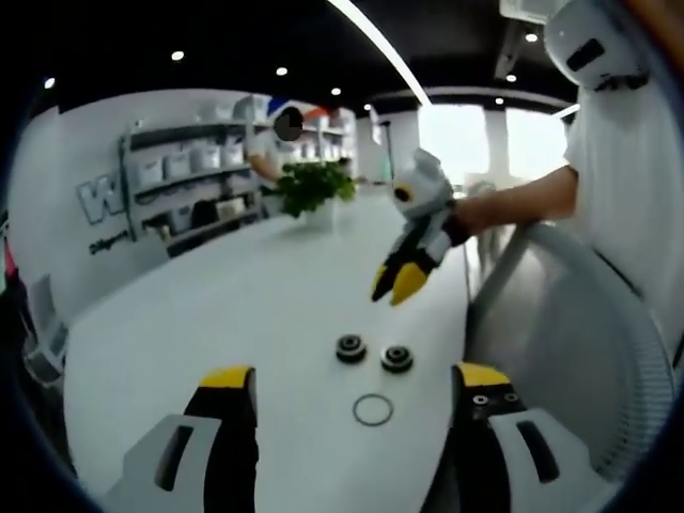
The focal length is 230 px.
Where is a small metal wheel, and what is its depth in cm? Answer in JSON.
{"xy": [350, 352], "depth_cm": 28.7}
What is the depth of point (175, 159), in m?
1.458
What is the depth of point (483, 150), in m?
3.893
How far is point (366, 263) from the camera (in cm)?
59.6
